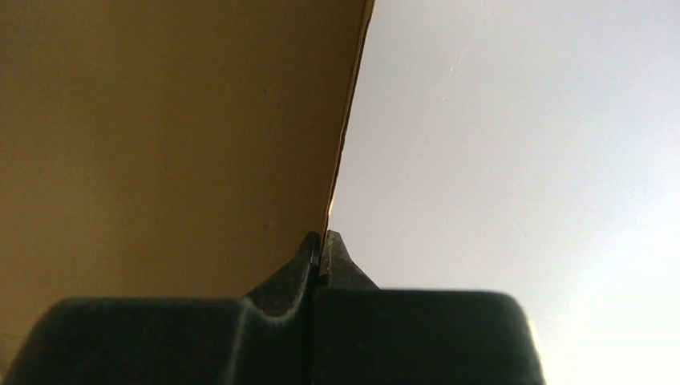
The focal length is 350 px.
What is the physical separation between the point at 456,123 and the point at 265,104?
40.3 centimetres

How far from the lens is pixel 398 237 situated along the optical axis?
61.4 centimetres

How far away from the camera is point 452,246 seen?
0.599m

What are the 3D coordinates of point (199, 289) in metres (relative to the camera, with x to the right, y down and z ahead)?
(-0.078, 0.051, 0.191)

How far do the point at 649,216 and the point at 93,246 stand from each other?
69.4 cm

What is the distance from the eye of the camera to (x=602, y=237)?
21.57 inches

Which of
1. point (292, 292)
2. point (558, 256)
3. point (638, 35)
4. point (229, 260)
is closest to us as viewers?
point (292, 292)

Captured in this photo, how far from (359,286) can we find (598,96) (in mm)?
538

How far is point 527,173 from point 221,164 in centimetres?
48.9

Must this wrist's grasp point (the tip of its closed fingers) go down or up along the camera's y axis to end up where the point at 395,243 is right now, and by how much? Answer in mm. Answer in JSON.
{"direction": "down", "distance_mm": 67}

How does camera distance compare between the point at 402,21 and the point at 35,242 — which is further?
the point at 402,21

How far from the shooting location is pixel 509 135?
505 millimetres

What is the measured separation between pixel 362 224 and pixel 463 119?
0.796 ft

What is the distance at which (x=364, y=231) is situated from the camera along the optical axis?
62.2 centimetres

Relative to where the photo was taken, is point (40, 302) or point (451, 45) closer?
point (40, 302)

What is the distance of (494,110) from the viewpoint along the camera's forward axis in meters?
0.493

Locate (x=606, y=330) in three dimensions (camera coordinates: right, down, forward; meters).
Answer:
(0.478, 0.242, 0.617)

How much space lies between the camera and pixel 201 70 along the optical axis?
17.1 cm

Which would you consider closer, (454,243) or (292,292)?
(292,292)

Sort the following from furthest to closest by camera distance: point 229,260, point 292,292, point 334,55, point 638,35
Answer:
point 638,35 → point 229,260 → point 334,55 → point 292,292

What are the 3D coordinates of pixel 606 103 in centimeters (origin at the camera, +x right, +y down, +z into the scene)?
(36.2, -12.7, 46.7)

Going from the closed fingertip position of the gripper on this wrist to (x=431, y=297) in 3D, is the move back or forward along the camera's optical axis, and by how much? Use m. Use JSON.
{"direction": "back", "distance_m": 0.114}

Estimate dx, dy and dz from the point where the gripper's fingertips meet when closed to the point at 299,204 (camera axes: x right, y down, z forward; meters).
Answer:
(-0.013, -0.014, 0.025)

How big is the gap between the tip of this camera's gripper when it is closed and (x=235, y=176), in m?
0.060

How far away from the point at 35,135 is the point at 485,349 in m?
0.235

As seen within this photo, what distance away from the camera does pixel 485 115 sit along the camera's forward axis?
49.9cm

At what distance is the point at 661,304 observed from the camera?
57.9 centimetres
